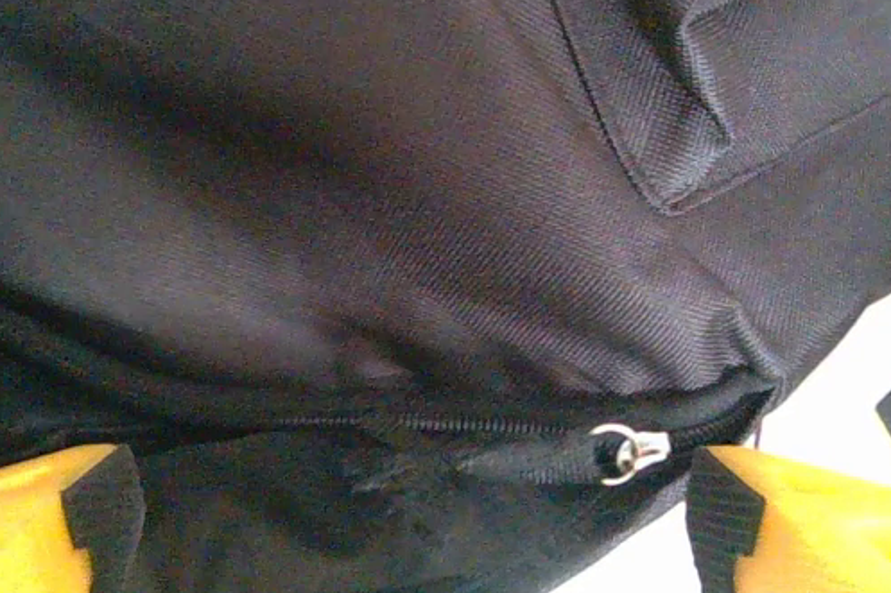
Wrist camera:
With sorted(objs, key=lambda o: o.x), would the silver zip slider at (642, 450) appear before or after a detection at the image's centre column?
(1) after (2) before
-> 1
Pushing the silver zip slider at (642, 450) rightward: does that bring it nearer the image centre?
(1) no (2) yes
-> 1
